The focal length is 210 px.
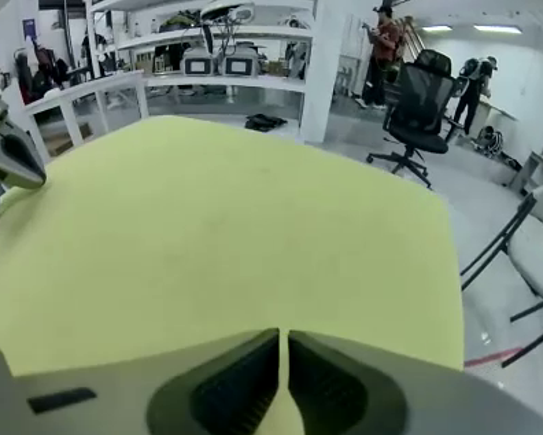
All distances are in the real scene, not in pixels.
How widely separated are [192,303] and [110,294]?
7.1cm

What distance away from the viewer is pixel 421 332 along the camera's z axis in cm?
11.4

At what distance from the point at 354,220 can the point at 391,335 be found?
0.378 feet

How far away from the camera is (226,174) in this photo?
250mm

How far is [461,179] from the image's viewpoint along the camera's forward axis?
1919mm

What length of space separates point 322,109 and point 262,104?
67.7 cm

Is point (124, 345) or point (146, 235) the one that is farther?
point (146, 235)

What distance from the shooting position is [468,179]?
1.966 metres

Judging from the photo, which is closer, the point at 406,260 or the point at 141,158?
the point at 406,260

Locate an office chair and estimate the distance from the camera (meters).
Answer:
(413,109), 1.530 meters

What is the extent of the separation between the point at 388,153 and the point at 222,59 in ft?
6.454

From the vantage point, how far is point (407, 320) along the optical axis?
122mm

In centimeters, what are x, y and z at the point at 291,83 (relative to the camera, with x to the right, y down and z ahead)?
(15.9, -115.5, 161.8)

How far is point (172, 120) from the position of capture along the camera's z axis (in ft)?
1.367

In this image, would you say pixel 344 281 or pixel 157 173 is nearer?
pixel 344 281

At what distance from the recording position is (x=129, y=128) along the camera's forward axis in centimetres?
38.5

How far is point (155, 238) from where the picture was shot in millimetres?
171

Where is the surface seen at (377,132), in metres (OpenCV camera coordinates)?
(1.207, -0.998, 2.144)
